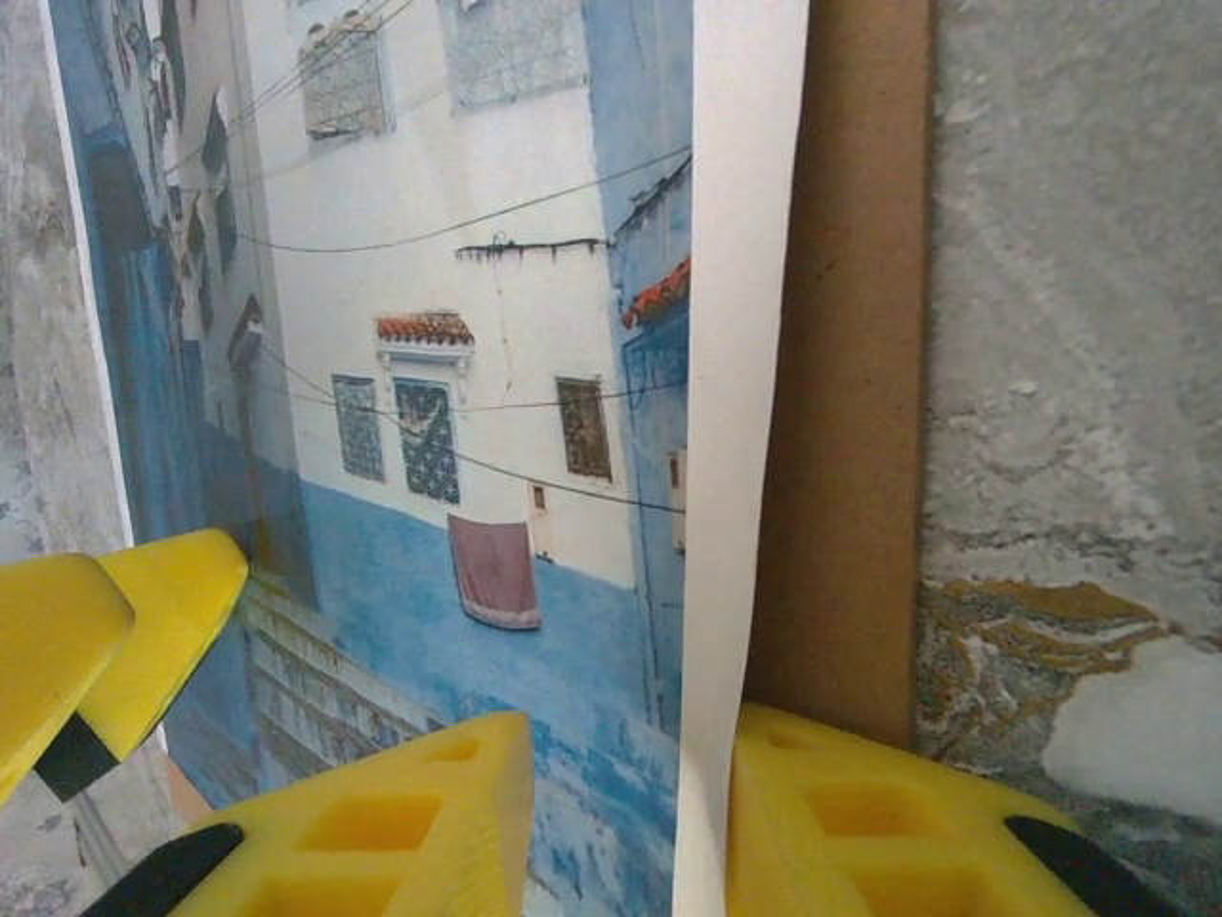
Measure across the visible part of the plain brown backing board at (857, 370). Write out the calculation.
Actual size ≈ 1.6 cm
Endpoints: (777, 368), (922, 373)
Size in the image = √((922 - 777)² + (373 - 368)²) = 145 px
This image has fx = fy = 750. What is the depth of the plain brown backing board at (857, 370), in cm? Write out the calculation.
Depth = focal length · actual size / size in the image = 750 · 1.6 / 145 = 8.3 cm
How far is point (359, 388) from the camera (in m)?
0.145
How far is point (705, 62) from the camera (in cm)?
8.2
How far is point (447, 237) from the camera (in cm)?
11.9
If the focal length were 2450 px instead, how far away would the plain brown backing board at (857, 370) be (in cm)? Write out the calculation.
Depth = focal length · actual size / size in the image = 2450 · 1.6 / 145 = 27.0 cm
